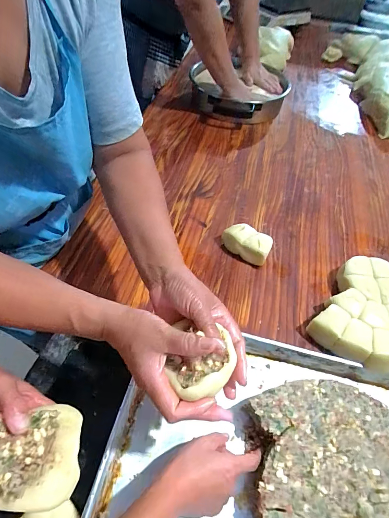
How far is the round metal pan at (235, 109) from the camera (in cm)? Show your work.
Endpoints: (190, 80), (291, 86)
Actual size ≈ 33.9 cm
Size in the image = sqrt((291 - 190)^2 + (86 - 80)^2) = 101 px
Focal length ≈ 300 px
Distance = focal length * actual size / size in the image = 300 * 33.9 / 101 = 100.7 cm
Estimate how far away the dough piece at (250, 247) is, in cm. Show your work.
Endpoints: (223, 231), (268, 254)
Actual size ≈ 10.6 cm
Size in the image = sqrt((268 - 223)^2 + (254 - 231)^2) = 51 px
Distance = focal length * actual size / size in the image = 300 * 10.6 / 51 = 62.4 cm
